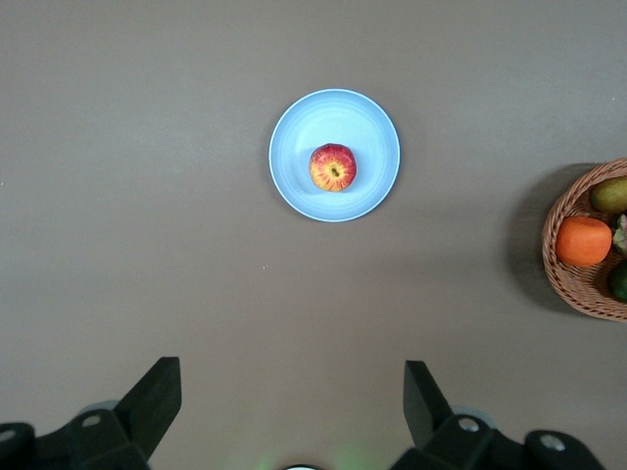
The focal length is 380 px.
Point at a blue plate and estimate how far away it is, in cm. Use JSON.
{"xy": [294, 186], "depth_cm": 60.3}
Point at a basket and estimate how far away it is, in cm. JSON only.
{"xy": [558, 284], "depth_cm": 56.9}
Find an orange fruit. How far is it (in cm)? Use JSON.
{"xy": [584, 241], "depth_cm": 53.4}
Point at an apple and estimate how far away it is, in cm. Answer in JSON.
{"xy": [333, 167], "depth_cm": 53.9}
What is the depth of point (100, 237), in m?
0.634
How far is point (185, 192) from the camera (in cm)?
61.7
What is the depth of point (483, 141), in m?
0.590
